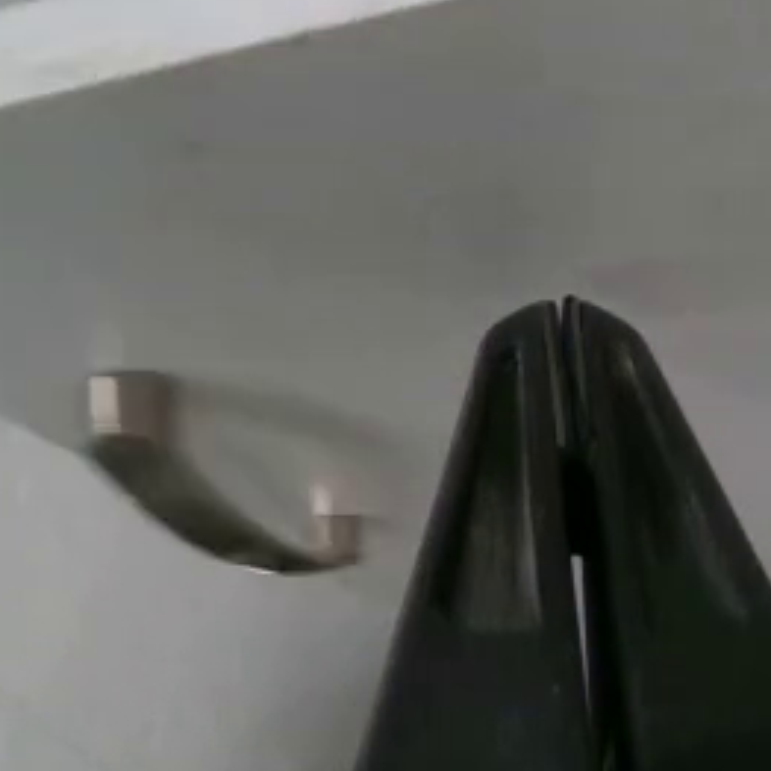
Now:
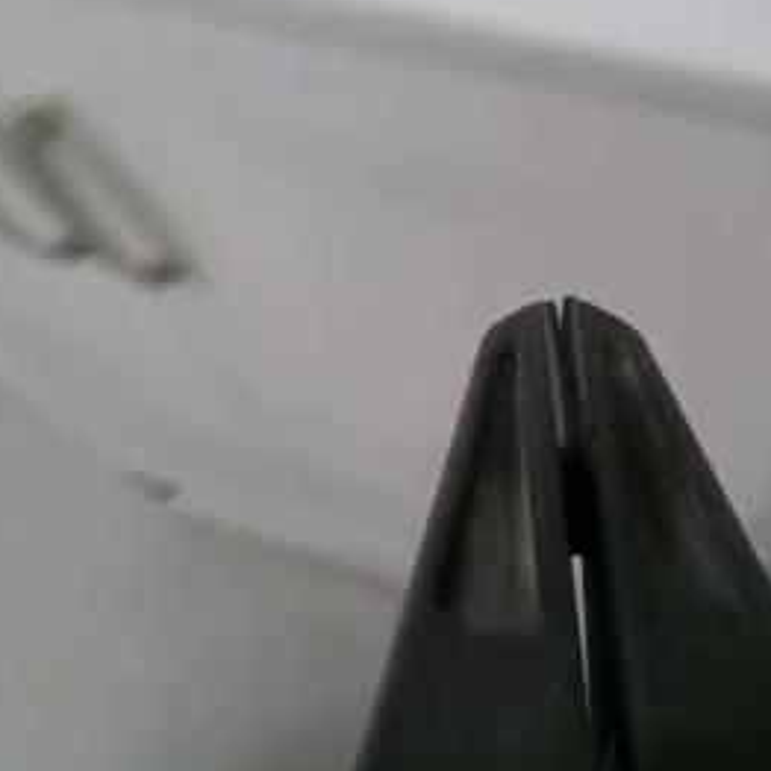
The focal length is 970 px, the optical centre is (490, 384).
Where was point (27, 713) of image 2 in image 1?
[166, 554]
